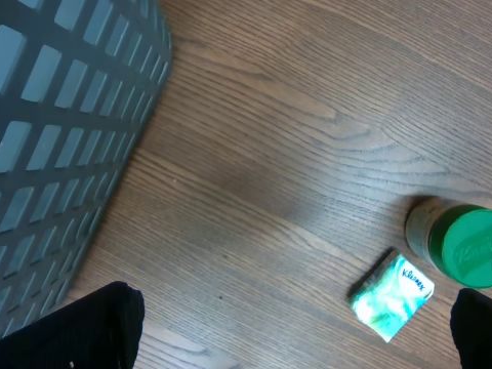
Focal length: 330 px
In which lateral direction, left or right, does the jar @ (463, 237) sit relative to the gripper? right
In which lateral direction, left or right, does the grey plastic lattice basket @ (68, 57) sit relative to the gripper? left
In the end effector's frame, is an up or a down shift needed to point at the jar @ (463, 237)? down
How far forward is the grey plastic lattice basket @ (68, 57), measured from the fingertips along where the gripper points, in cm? 10.1 cm
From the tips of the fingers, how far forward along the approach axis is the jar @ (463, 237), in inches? 5.8 in
